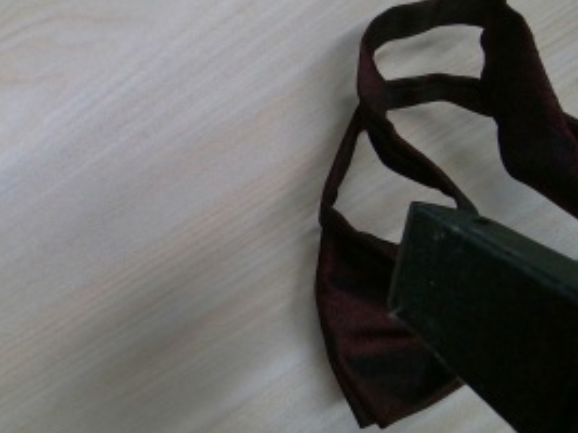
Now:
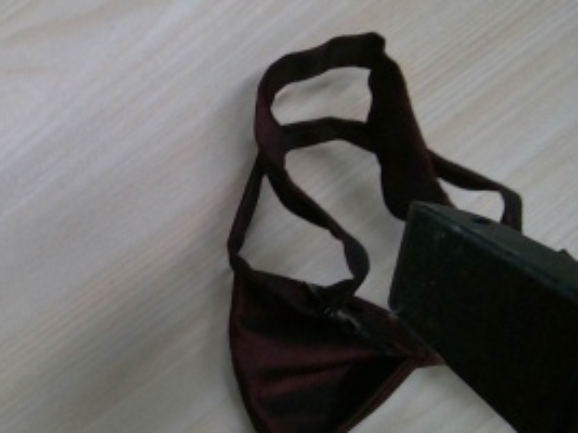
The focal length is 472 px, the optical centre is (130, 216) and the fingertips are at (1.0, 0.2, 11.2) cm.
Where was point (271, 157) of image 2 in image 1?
[374, 110]
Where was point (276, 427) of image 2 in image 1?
[365, 387]
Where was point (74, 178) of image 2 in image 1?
[159, 129]
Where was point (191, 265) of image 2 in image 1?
[276, 222]
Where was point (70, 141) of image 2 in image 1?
[156, 92]
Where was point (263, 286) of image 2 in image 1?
[357, 244]
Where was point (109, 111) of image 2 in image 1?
[198, 63]
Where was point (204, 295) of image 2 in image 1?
[290, 253]
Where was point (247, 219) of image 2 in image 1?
[340, 177]
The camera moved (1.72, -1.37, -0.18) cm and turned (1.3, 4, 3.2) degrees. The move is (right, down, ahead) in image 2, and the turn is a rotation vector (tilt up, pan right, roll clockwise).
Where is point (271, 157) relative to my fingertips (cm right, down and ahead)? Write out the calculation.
Same point in image 1: (374, 110)
Lens distortion: small
With the camera's turn undone = (374, 110) rotated by (-1.3, -4, -3.2) degrees = (327, 112)
Shift in x = 327 - 271 = 56 px
Pixels from centre = 327 - 130 = 197 px
Depth = (focal length * move right - pixels from centre * move ahead) / shift = (472 * 1.72 - 197 * (-0.18)) / 56 = (811.84 - (-35.46)) / 56 = 847.3 / 56 = 15.1 cm
Right of the camera = (x - centre x) * depth / focal length = (271 - 130) * 15.1 / 472 = 4.5 cm
Down from the camera = (y - centre y) * depth / focal length = (157 - 216) * 15.1 / 472 = -1.9 cm
Offset = (right, down, depth) - fingertips = (4.5, -1.9, 15.1) - (1.0, 0.2, 11.2) = (3.5, -2.1, 3.9) cm
Between the fingers? no
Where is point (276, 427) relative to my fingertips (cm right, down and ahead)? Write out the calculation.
Same point in image 1: (365, 387)
Lens distortion: small
With the camera's turn undone = (365, 387) rotated by (-1.3, -4, -3.2) degrees = (336, 381)
Shift in x = 336 - 276 = 60 px
Pixels from centre = 336 - 130 = 206 px
Depth = (focal length * move right - pixels from centre * move ahead) / shift = (472 * 1.72 - 206 * (-0.18)) / 60 = (811.84 - (-37.08)) / 60 = 848.92 / 60 = 14.1 cm
Right of the camera = (x - centre x) * depth / focal length = (276 - 130) * 14.1 / 472 = 4.4 cm
Down from the camera = (y - centre y) * depth / focal length = (427 - 216) * 14.1 / 472 = 6.3 cm
Offset = (right, down, depth) - fingertips = (4.4, 6.3, 14.1) - (1.0, 0.2, 11.2) = (3.4, 6.1, 2.9) cm
Between the fingers? no
